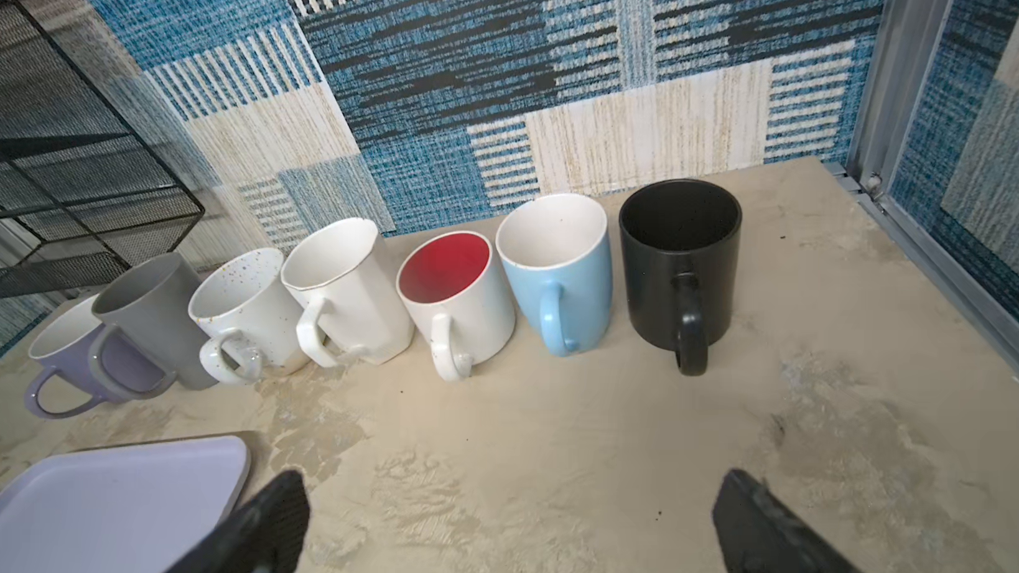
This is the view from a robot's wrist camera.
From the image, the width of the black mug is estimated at 7 cm.
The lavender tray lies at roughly 35 cm from the camera.
